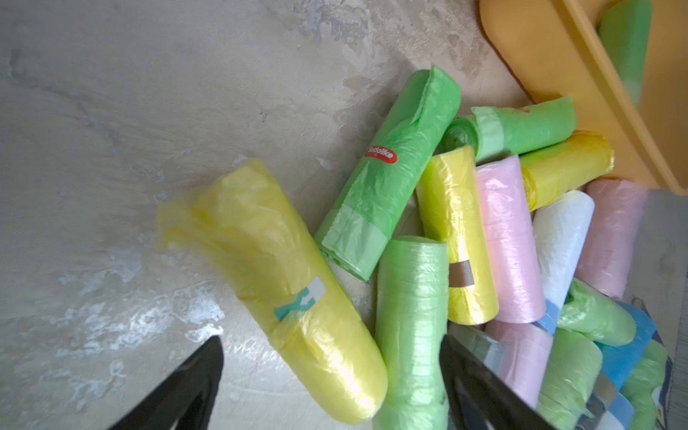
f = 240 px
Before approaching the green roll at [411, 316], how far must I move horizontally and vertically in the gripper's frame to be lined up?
You'd move 0.052 meters to the right and 0.043 meters down.
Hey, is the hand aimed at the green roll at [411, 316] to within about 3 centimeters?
No
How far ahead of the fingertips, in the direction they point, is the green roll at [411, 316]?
About 0.049 meters, forward only.
